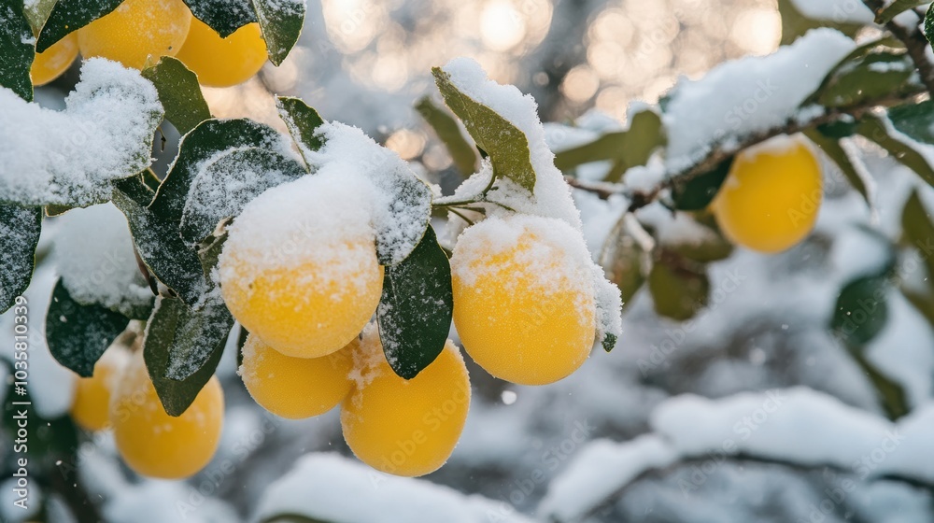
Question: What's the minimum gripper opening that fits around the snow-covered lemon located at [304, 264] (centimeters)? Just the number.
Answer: 6.0

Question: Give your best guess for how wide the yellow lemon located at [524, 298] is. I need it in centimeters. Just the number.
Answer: 5.8

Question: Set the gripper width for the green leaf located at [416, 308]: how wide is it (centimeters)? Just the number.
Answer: 3.0

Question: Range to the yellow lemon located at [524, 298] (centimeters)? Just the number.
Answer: 40.5

